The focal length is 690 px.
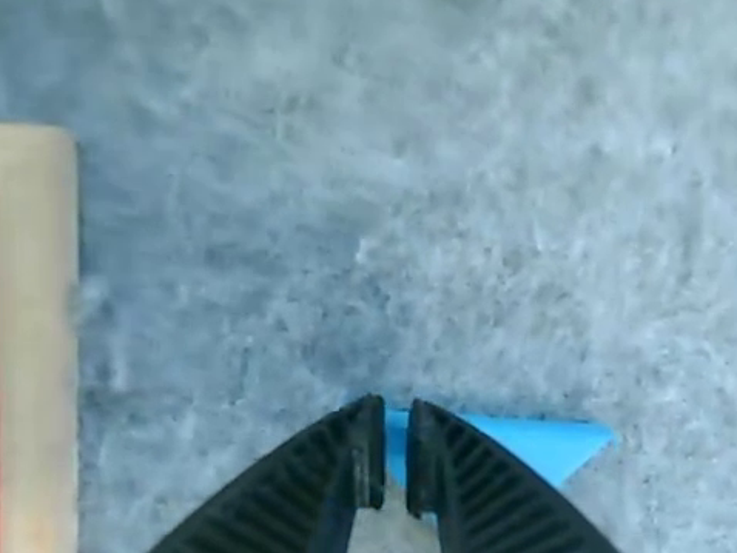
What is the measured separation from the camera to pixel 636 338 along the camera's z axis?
0.12m

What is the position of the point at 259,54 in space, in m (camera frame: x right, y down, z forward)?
(-0.018, -0.037, 0.121)

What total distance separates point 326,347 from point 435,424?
0.03 meters

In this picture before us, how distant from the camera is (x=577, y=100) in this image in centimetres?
11.9

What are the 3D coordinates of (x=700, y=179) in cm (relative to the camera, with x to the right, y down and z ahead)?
(5.9, -1.7, 12.0)

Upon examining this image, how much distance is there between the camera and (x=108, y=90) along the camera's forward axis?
4.82 inches

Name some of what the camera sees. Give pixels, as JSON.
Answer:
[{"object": "light blue triangle", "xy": [512, 444]}]

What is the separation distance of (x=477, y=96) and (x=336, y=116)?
24 millimetres

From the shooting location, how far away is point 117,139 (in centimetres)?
12.3

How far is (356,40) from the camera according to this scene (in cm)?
11.9

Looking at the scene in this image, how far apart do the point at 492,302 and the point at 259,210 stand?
4.4 centimetres

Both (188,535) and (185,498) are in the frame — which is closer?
(188,535)

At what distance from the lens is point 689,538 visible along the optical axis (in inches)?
5.07

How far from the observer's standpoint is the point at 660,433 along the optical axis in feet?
0.41

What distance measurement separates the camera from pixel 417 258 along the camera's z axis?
0.406ft

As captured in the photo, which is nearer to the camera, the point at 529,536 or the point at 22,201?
the point at 529,536

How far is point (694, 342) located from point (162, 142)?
3.99 inches
